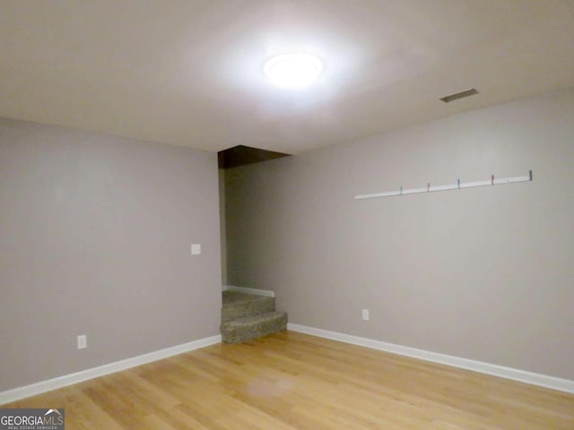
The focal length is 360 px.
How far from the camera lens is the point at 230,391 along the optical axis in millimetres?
2928

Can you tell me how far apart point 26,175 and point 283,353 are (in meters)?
2.93

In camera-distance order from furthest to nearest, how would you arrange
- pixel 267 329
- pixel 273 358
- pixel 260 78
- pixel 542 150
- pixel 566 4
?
pixel 267 329 > pixel 273 358 > pixel 542 150 > pixel 260 78 > pixel 566 4

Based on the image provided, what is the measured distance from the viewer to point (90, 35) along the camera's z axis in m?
1.84

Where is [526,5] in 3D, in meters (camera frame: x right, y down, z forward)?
(1.12, -0.98, 1.69)

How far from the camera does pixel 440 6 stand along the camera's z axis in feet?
5.57

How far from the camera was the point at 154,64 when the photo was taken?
2.18 metres

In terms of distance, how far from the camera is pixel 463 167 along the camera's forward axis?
3285 mm

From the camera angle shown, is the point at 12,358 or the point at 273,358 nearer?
the point at 12,358

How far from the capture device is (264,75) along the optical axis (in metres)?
2.38

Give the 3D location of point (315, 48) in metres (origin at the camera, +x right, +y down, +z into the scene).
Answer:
(0.16, -0.94, 2.04)

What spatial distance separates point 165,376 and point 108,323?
0.76 meters

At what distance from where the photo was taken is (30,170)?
3080mm

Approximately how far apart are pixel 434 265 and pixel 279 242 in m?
2.13

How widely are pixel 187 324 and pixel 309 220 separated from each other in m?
1.90

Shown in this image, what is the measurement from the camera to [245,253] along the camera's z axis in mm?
5434

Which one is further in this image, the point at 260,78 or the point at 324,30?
the point at 260,78

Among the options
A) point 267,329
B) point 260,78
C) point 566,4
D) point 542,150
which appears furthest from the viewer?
point 267,329

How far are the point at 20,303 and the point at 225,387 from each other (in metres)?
1.82

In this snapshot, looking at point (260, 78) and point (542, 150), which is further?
point (542, 150)

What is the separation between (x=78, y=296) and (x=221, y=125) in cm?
204

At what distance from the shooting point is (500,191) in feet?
10.1

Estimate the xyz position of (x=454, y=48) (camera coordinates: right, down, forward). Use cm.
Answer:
(96, -96, 209)
